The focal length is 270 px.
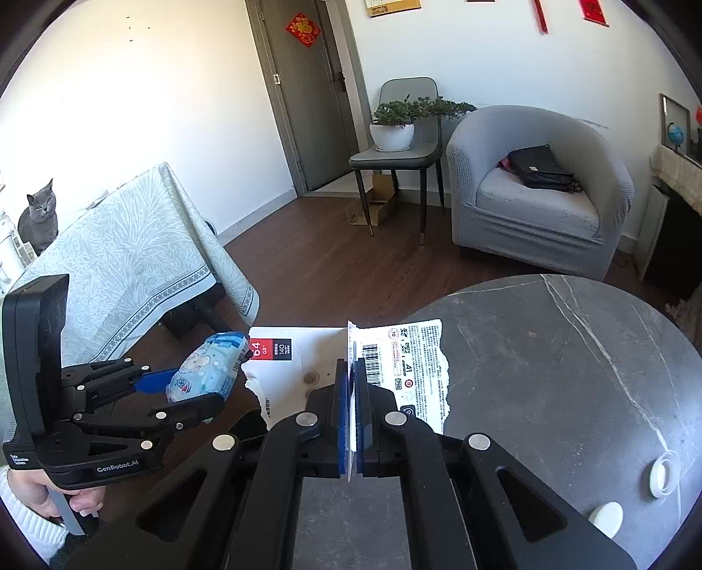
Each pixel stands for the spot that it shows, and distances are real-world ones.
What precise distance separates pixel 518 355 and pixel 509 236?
2.705 feet

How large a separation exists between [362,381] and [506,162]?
1.286m

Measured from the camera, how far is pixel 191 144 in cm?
136.5

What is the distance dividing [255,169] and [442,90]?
1.452 metres

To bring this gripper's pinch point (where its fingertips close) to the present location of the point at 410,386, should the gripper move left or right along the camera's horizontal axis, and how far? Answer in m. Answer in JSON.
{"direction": "right", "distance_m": 0.028}

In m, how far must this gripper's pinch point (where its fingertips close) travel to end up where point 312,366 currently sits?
0.024

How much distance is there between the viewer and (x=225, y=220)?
1.786 meters

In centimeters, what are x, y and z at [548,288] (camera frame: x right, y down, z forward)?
(21.3, -0.8, 23.3)

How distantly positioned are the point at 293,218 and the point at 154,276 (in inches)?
60.21

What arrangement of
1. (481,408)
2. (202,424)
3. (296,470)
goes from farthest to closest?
(202,424), (481,408), (296,470)

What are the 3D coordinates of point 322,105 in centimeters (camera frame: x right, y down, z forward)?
(-25.3, -173.7, 201.0)

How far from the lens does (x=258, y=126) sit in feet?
5.577

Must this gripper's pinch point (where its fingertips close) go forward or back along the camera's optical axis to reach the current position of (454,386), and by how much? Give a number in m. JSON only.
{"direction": "forward", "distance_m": 0.055}

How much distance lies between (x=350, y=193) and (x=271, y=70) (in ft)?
4.178

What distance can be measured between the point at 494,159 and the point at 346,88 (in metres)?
1.985

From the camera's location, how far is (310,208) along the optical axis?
1.959 meters

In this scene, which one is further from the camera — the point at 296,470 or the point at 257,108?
the point at 257,108

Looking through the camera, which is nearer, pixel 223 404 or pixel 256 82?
pixel 223 404

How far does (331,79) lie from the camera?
76.16 inches

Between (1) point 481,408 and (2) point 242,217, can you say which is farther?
(2) point 242,217

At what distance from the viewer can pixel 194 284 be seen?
1.616 ft

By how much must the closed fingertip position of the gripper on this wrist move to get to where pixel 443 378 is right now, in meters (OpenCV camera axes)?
(0.046, 0.005, -0.004)

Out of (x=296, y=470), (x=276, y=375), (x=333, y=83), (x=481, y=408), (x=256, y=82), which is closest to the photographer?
(x=296, y=470)

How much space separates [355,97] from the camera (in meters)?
2.163

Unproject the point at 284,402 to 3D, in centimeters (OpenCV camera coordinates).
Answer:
(-3.5, 5.7, 13.4)

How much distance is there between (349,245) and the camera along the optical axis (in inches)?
55.33

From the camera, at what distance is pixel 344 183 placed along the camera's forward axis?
2.239m
